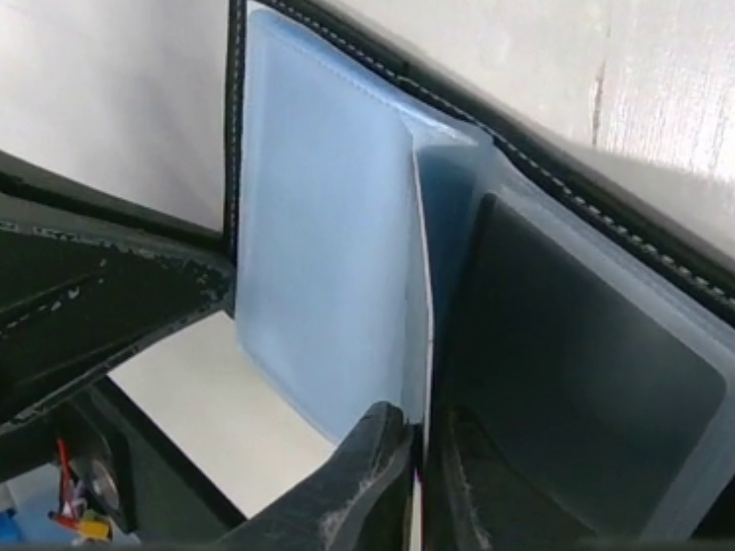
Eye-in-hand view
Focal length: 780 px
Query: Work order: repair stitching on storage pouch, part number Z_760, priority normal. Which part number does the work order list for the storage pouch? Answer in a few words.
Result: Part number Z_760
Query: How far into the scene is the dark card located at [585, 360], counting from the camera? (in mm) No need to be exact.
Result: approximately 132 mm
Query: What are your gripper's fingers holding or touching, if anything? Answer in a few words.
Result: A thin, see-through flap
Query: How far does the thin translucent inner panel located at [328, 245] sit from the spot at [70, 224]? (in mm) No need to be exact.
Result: approximately 71 mm
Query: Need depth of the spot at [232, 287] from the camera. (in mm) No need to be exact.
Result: approximately 228 mm
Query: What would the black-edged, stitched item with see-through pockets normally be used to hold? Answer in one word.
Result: Cards
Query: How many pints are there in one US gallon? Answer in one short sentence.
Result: There are eight pints in one US gallon.
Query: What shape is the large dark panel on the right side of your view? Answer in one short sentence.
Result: It is a rectangle with rounded corners.
